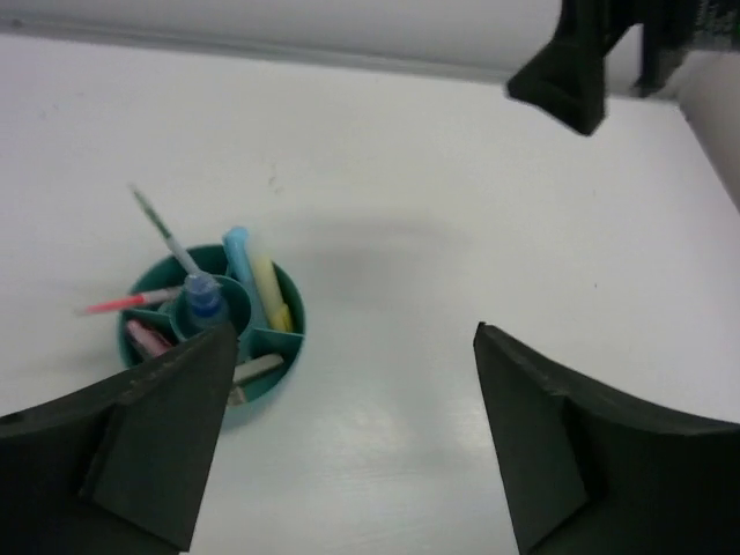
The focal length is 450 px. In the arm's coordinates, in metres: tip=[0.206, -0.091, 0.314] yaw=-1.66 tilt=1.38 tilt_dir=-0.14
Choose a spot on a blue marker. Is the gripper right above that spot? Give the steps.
Blue marker: at (204, 295)
Going straight down, the gripper lands at: (289, 460)
Gap right in the picture ≈ -0.076 m
Gap up in the picture ≈ 0.089 m
Picture right, in the arm's axes = (cos(yaw), sin(yaw)) = (cos(-1.66), sin(-1.66)) = (-0.089, -0.996)
Picture up, in the arm's axes = (-sin(yaw), cos(yaw)) = (0.996, -0.089)
Move = gap right * picture right + gap up * picture up = -0.076 * (-0.089, -0.996) + 0.089 * (0.996, -0.089) = (0.095, 0.068) m
Goal = tip + move = (0.206, -0.091) + (0.095, 0.068) = (0.301, -0.023) m
Length of the move = sqrt(0.095^2 + 0.068^2) = 0.117 m
Lined up (within 0.02 m)? 0.117 >= 0.02, so no
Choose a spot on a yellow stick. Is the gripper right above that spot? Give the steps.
Yellow stick: at (272, 295)
Going straight down, the gripper lands at: (289, 460)
Gap right in the picture ≈ -0.030 m
Gap up in the picture ≈ 0.122 m
Picture right, in the arm's axes = (cos(yaw), sin(yaw)) = (cos(-1.66), sin(-1.66)) = (-0.089, -0.996)
Picture up, in the arm's axes = (-sin(yaw), cos(yaw)) = (0.996, -0.089)
Move = gap right * picture right + gap up * picture up = -0.030 * (-0.089, -0.996) + 0.122 * (0.996, -0.089) = (0.124, 0.019) m
Goal = tip + move = (0.206, -0.091) + (0.124, 0.019) = (0.330, -0.072) m
Length of the move = sqrt(0.124^2 + 0.019^2) = 0.125 m
Lined up (within 0.02 m)? 0.125 >= 0.02, so no
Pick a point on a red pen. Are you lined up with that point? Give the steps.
Red pen: at (116, 305)
Going straight down, the gripper lands at: (289, 460)
Gap right in the picture ≈ -0.148 m
Gap up in the picture ≈ 0.097 m
Picture right, in the arm's axes = (cos(yaw), sin(yaw)) = (cos(-1.66), sin(-1.66)) = (-0.089, -0.996)
Picture up, in the arm's axes = (-sin(yaw), cos(yaw)) = (0.996, -0.089)
Move = gap right * picture right + gap up * picture up = -0.148 * (-0.089, -0.996) + 0.097 * (0.996, -0.089) = (0.110, 0.139) m
Goal = tip + move = (0.206, -0.091) + (0.110, 0.139) = (0.316, 0.048) m
Length of the move = sqrt(0.110^2 + 0.139^2) = 0.177 m
Lined up (within 0.02 m)? 0.177 >= 0.02, so no
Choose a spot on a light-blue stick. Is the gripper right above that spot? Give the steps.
Light-blue stick: at (239, 257)
Going straight down, the gripper lands at: (289, 460)
Gap right in the picture ≈ -0.060 m
Gap up in the picture ≈ 0.144 m
Picture right, in the arm's axes = (cos(yaw), sin(yaw)) = (cos(-1.66), sin(-1.66)) = (-0.089, -0.996)
Picture up, in the arm's axes = (-sin(yaw), cos(yaw)) = (0.996, -0.089)
Move = gap right * picture right + gap up * picture up = -0.060 * (-0.089, -0.996) + 0.144 * (0.996, -0.089) = (0.149, 0.047) m
Goal = tip + move = (0.206, -0.091) + (0.149, 0.047) = (0.355, -0.044) m
Length of the move = sqrt(0.149^2 + 0.047^2) = 0.156 m
Lined up (within 0.02 m)? 0.156 >= 0.02, so no
